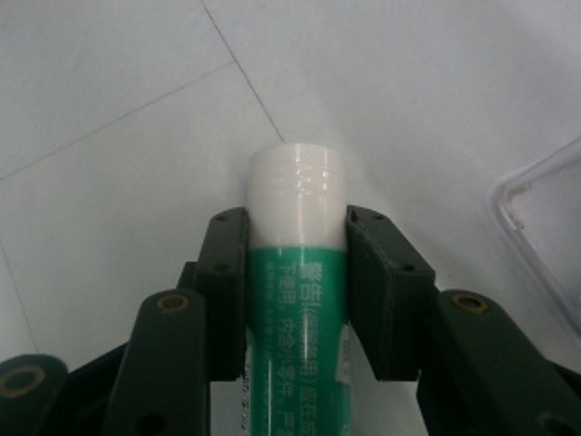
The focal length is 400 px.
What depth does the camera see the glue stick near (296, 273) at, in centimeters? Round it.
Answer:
I'd estimate 7 cm.
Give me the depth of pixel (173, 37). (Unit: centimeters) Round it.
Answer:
Depth: 13 cm.
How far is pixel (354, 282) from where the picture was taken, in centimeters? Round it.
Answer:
Close to 8 cm.
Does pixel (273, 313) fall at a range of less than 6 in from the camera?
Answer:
Yes.
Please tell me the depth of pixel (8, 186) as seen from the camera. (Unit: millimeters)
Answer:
Somewhere near 117 mm.
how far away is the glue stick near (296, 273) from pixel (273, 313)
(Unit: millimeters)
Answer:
Close to 9 mm.
